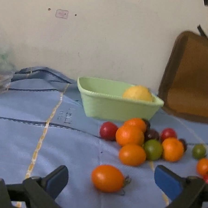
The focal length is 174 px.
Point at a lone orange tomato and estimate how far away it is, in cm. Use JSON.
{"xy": [108, 178], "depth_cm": 16.5}
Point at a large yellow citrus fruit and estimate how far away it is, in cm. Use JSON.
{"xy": [137, 93], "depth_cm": 34.6}
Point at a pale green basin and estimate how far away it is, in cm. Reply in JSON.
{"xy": [109, 108], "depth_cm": 30.7}
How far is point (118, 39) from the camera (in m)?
0.45
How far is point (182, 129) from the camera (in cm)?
37.6
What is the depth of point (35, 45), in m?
0.41
